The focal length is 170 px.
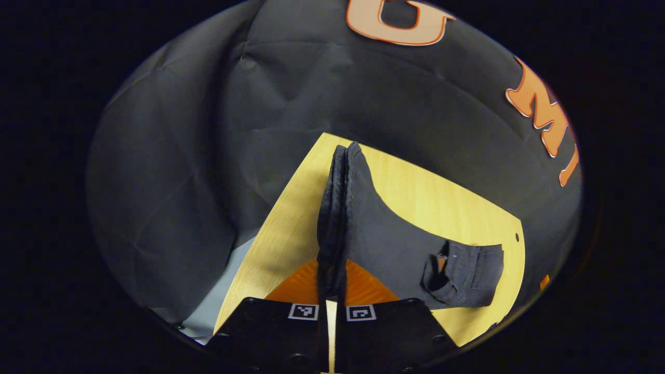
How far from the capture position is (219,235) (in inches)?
17.06

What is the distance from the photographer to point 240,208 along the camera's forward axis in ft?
1.73

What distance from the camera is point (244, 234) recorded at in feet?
1.93

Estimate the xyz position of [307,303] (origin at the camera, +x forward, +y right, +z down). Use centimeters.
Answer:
(6.9, -1.3, 6.9)

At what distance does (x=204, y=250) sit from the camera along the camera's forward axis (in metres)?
0.36

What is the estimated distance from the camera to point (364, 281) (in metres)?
0.09

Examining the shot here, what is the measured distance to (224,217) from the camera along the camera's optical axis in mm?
458

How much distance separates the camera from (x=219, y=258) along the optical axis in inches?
17.24

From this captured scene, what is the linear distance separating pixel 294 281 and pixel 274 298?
2.2 centimetres

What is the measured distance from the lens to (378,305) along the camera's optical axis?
0.06m

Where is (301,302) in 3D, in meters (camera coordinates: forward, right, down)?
(0.070, -0.017, 0.069)

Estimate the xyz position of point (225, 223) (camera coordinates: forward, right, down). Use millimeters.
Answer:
(468, -357, 128)

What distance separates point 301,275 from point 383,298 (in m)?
0.06

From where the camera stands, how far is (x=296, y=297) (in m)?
0.07
